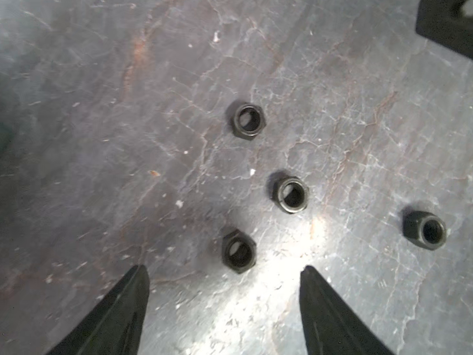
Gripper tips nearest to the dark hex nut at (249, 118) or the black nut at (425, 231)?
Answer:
The dark hex nut.
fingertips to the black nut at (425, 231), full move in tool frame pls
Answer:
5.6 inches right, then 0.9 inches down, then 1.9 inches forward.
